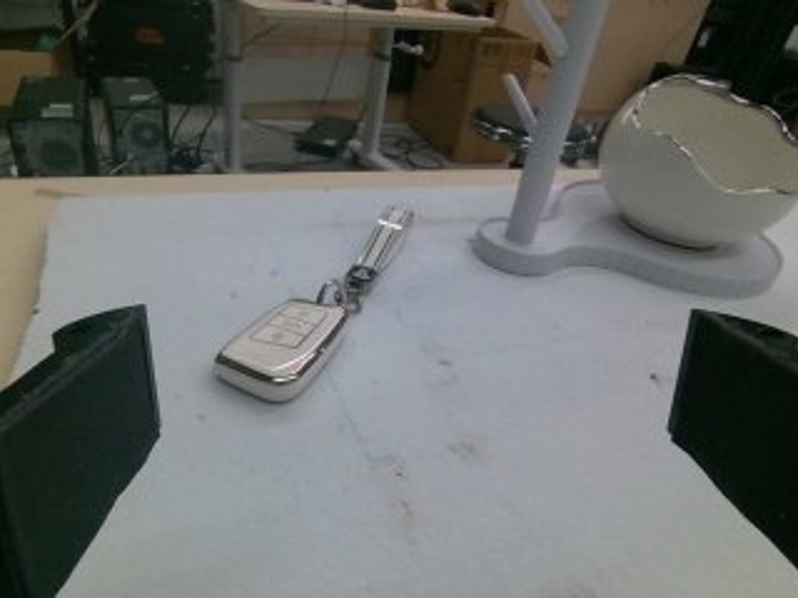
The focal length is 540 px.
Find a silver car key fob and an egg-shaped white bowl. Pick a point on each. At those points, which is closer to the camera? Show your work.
Silver car key fob: pixel (273, 360), depth ≈ 24.3 cm
Egg-shaped white bowl: pixel (692, 165), depth ≈ 34.5 cm
Compare the depths: 24.3 < 34.5
Answer: silver car key fob
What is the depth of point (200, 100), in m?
2.683
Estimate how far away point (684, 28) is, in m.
2.973
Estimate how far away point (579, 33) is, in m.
0.295
